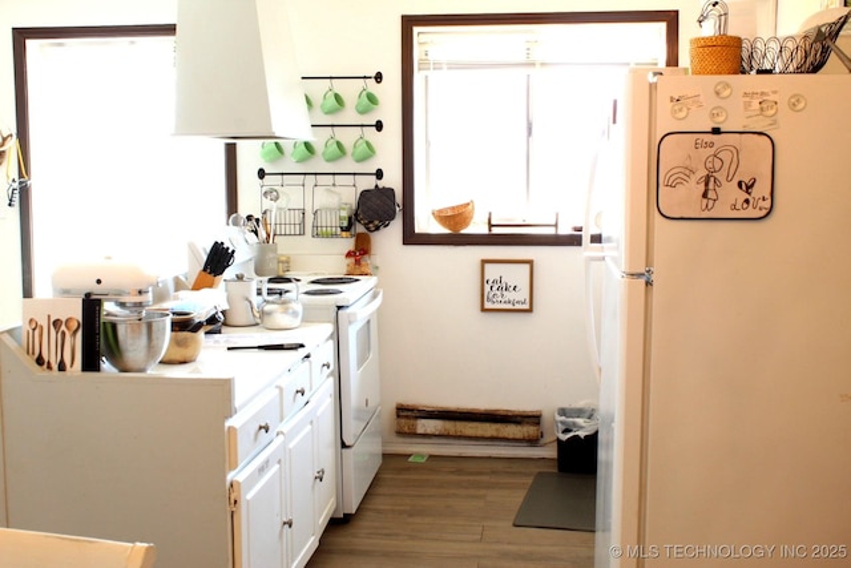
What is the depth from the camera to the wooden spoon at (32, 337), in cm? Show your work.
Opposite edges: (33, 318), (30, 356)
Actual size parallel to the image plane ≈ 10.7 cm
Apparent size = √((33 − 30)² + (356 − 318)²) = 38 px
Focal length ≈ 910 px
Depth = focal length × actual size / apparent size = 910 × 10.7 / 38 = 256.2 cm
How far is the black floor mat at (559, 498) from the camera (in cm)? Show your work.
Opposite edges: (513, 521), (595, 521)
Actual size parallel to the image plane ≈ 36.3 cm
Apparent size = 595 − 513 = 82 px
Depth = focal length × actual size / apparent size = 910 × 36.3 / 82 = 402.8 cm
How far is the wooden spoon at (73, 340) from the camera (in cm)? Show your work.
Opposite edges: (72, 316), (72, 369)
Actual size parallel to the image plane ≈ 14.6 cm
Apparent size = 369 − 316 = 53 px
Depth = focal length × actual size / apparent size = 910 × 14.6 / 53 = 250.7 cm
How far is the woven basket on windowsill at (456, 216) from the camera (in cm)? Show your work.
Opposite edges: (433, 218), (475, 207)
Actual size parallel to the image plane ≈ 21.6 cm
Apparent size = √((475 − 433)² + (218 − 207)²) = 43 px
Depth = focal length × actual size / apparent size = 910 × 21.6 / 43 = 457.1 cm
